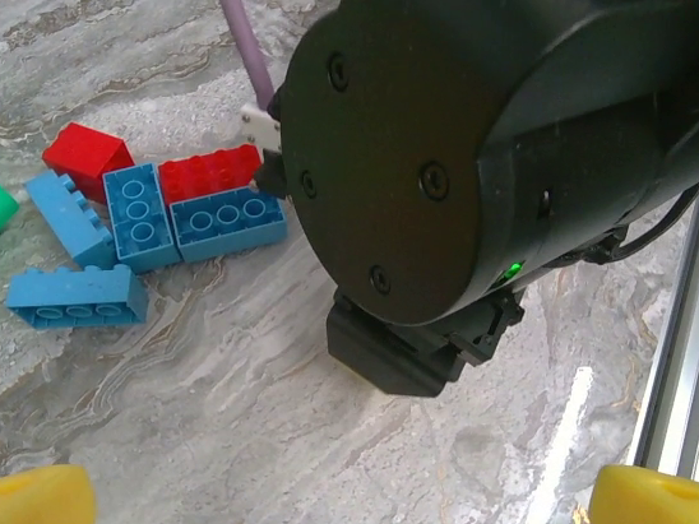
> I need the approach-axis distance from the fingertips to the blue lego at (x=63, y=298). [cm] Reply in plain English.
16.6 centimeters in the pointing direction.
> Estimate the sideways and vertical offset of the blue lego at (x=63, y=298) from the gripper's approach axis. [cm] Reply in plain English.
Shift 14.5 centimeters to the left and 3.7 centimeters down.
